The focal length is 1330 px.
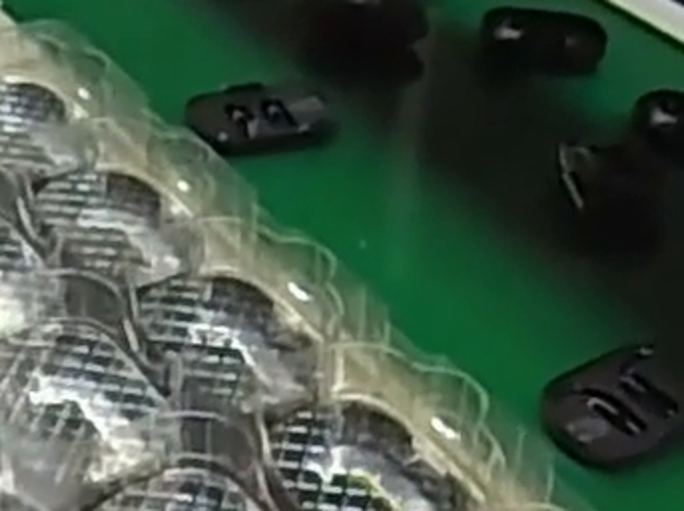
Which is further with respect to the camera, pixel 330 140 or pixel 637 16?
pixel 637 16

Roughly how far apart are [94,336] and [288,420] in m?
0.09

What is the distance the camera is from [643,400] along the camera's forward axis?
0.62 meters

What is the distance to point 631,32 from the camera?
3.631 feet

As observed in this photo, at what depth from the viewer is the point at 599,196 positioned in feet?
2.53

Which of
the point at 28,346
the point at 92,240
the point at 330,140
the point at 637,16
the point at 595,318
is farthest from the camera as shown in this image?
the point at 637,16

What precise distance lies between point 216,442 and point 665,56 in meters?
0.71

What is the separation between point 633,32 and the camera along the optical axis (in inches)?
43.55

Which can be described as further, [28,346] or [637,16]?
[637,16]

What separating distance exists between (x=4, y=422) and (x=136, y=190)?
0.17m

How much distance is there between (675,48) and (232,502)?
2.404 ft

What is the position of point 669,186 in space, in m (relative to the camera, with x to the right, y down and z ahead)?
(0.191, -0.040, 0.765)

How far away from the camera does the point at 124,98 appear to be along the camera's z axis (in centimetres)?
67.4

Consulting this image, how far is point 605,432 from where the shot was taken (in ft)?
1.98

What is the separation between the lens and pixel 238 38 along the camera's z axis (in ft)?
3.48

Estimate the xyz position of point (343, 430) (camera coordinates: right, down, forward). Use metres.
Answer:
(0.001, 0.067, 0.515)

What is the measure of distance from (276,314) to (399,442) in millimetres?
85

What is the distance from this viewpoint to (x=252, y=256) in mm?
591

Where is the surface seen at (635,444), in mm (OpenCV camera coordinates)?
(135, 87, 603)

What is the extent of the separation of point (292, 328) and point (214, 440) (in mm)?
75

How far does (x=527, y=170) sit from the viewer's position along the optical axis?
92.5 cm

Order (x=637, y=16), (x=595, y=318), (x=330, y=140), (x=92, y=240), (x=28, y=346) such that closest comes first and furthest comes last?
1. (x=28, y=346)
2. (x=92, y=240)
3. (x=595, y=318)
4. (x=330, y=140)
5. (x=637, y=16)
